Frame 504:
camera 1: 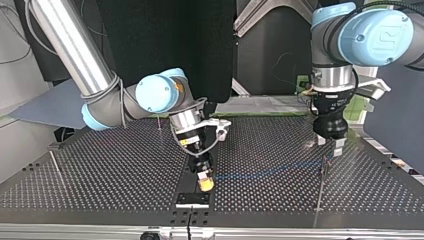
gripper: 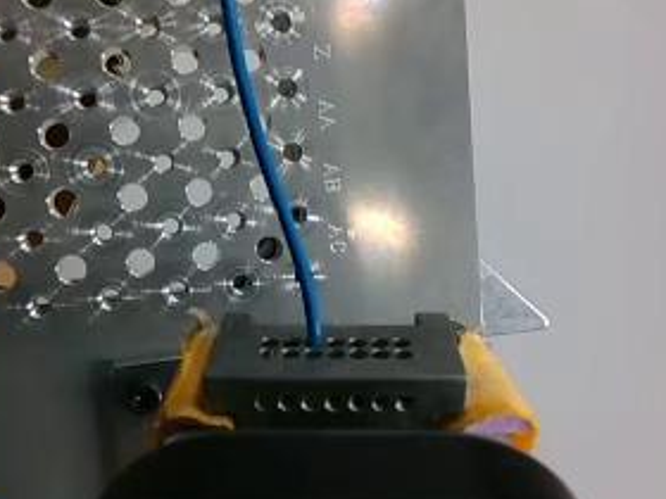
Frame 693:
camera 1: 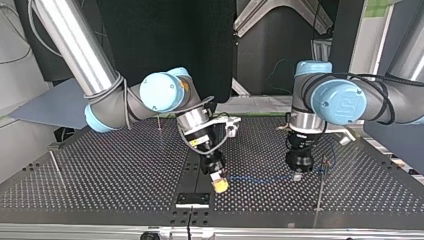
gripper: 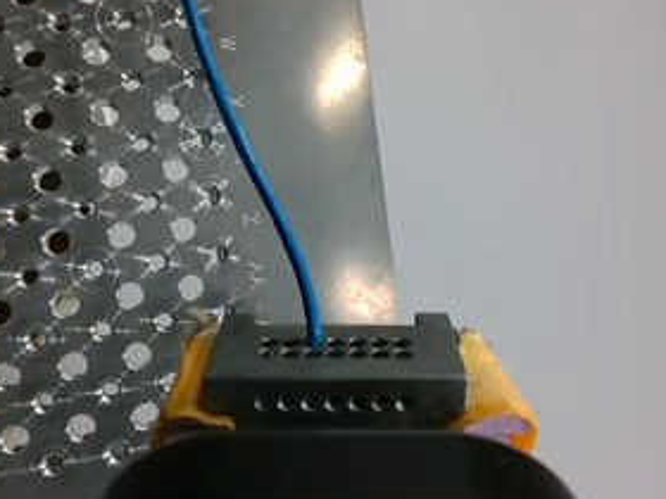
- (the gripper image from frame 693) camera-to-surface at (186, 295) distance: 0.237 m
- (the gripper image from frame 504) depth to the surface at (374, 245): 0.236 m
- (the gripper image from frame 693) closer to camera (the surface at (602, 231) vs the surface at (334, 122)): the surface at (334, 122)
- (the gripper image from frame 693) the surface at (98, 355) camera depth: 0.229 m
